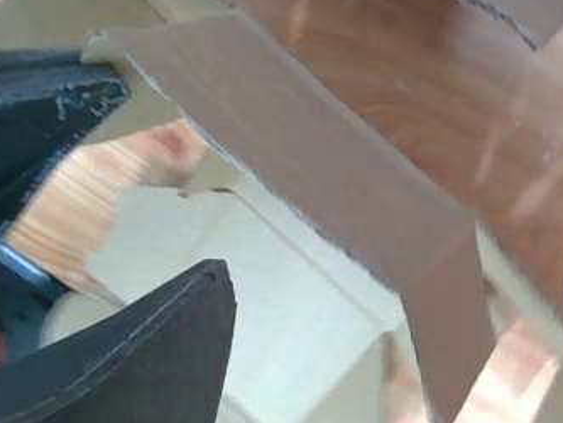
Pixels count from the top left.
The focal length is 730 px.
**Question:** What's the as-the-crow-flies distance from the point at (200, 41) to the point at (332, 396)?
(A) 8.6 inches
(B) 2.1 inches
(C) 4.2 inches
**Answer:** A

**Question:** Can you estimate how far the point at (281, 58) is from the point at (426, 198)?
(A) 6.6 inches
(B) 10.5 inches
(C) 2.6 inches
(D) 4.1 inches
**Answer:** C

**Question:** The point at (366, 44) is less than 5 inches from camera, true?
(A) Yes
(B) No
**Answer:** B

